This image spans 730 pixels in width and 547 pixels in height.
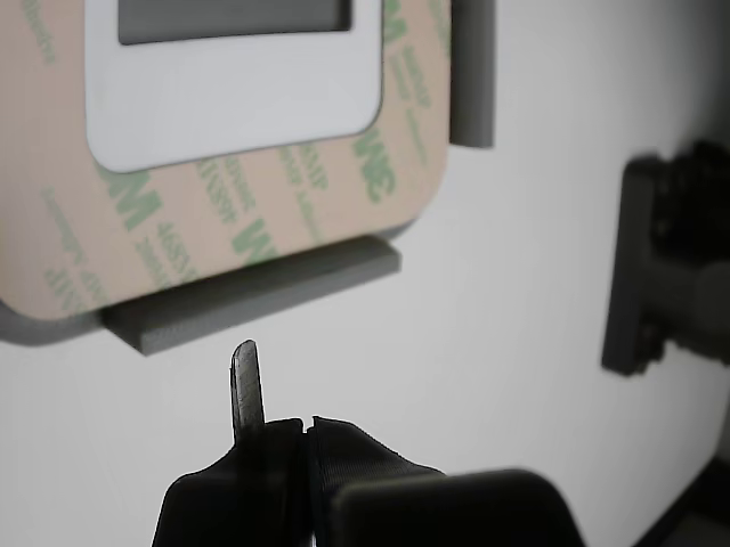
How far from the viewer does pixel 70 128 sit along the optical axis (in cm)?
16.2

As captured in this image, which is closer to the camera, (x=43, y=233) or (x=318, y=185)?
(x=43, y=233)

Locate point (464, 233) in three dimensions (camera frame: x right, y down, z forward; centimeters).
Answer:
(4.1, -2.8, 37.1)

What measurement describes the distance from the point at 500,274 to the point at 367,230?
17.2 cm

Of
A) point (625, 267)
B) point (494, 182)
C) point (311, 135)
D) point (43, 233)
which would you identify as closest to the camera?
point (43, 233)

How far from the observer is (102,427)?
0.659 feet

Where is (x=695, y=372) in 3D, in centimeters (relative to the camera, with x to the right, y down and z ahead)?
(31.5, 8.0, 71.8)

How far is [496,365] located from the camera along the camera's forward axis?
0.422m

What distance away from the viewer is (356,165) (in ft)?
0.761

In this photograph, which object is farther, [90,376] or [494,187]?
[494,187]

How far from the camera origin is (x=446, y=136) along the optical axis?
257 mm

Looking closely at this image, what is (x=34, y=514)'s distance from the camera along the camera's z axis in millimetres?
189

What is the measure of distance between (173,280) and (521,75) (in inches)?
9.47

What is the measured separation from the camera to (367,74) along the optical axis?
8.91 inches

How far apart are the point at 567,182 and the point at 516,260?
5.9 centimetres

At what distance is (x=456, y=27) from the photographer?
24.6 cm

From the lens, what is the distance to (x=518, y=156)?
387 mm

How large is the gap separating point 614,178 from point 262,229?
0.319 metres

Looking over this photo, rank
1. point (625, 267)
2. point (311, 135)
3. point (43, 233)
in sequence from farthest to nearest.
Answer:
1. point (625, 267)
2. point (311, 135)
3. point (43, 233)

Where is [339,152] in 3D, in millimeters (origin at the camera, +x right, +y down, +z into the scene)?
(-11, -40, 226)

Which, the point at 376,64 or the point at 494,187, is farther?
the point at 494,187

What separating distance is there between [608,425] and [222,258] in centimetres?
44.2

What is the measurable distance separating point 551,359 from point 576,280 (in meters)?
0.050
